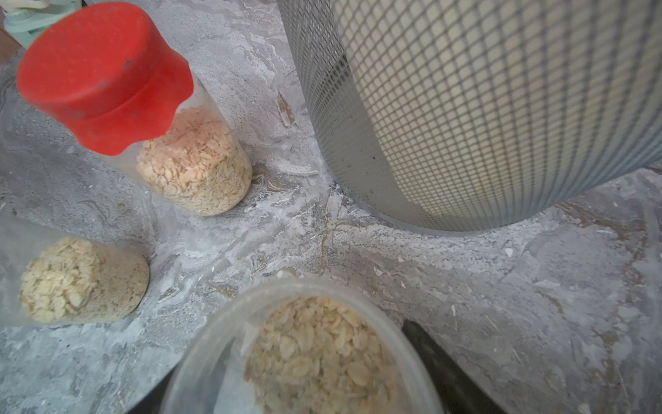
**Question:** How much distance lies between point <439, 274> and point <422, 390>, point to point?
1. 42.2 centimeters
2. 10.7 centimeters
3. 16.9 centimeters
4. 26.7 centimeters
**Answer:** 2. 10.7 centimeters

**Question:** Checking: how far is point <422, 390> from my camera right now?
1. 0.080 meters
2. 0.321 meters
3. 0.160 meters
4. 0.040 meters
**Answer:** 1. 0.080 meters

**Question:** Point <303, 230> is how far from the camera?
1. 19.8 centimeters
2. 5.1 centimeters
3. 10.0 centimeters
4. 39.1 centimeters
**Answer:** 1. 19.8 centimeters

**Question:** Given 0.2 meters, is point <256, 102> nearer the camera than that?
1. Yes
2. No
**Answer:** 2. No

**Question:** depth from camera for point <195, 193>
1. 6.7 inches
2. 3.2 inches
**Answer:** 1. 6.7 inches

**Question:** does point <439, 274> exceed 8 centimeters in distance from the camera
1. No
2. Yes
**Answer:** 2. Yes

